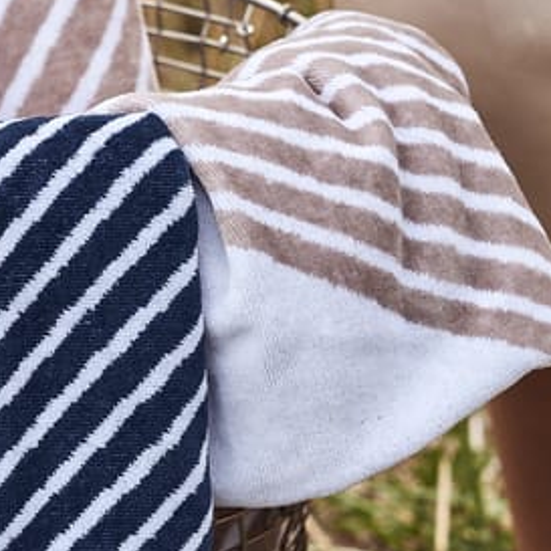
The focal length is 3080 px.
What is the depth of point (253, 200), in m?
1.76
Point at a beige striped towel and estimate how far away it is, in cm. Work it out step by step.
Pixel: (354, 259)
Opposite edges: (346, 11), (364, 477)
Size in pixels = √((364 - 346)² + (477 - 11)²) = 466 px
Real size ≈ 27.3 cm
Depth = focal length · real size / size in pixels = 3080 · 27.3 / 466 = 180.4 cm
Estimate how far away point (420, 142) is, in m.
1.84
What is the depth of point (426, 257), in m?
1.82
